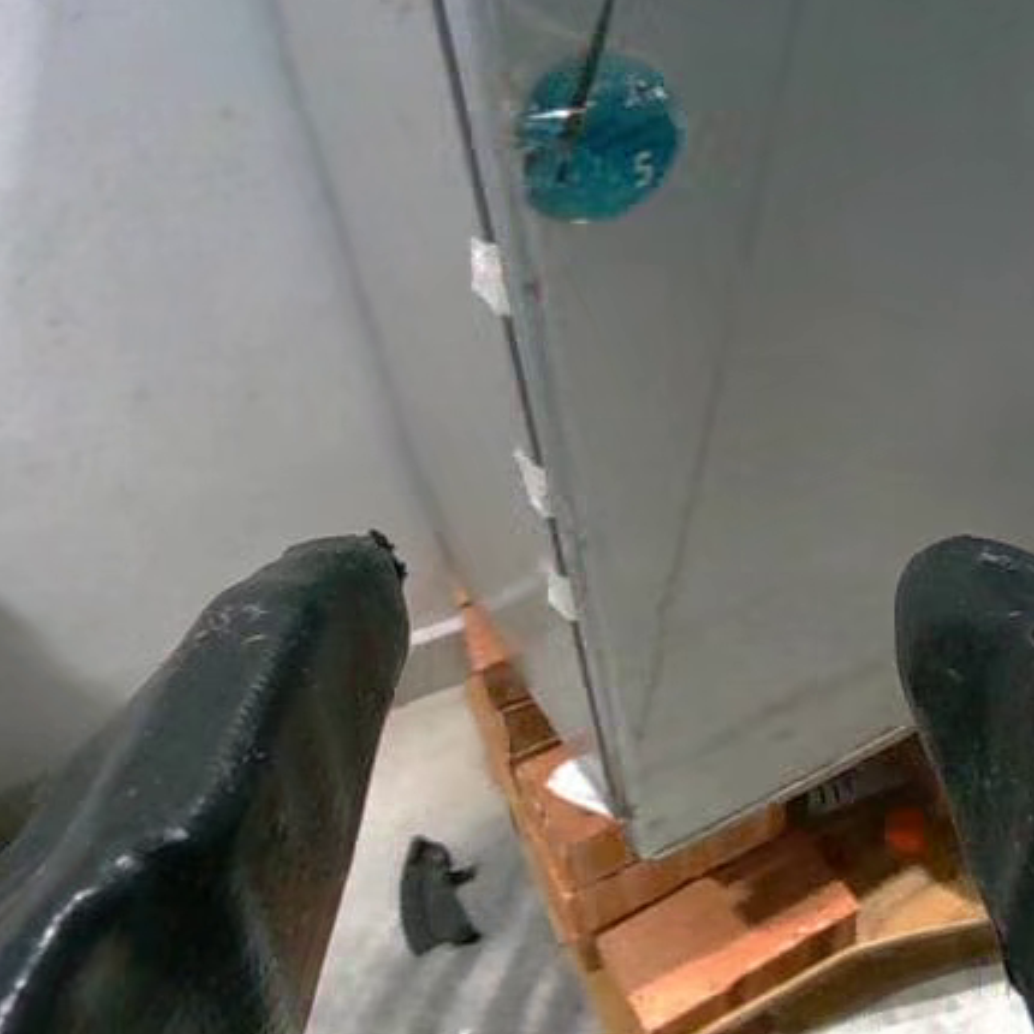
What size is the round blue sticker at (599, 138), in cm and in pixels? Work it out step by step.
Physical size: about 5.4 cm
Edges: (591, 85), (612, 218)
Size in the image = sqrt((612 - 591)^2 + (218 - 85)^2) = 135 px
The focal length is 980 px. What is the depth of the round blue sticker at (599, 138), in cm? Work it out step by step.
Depth = focal length * physical size / size in the image = 980 * 5.4 / 135 = 39.2 cm
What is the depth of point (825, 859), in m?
0.841
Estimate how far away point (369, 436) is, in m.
0.955
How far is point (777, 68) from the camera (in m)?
0.423
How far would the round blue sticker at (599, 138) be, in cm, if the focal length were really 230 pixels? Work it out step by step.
Depth = focal length * physical size / size in the image = 230 * 5.4 / 135 = 9.2 cm
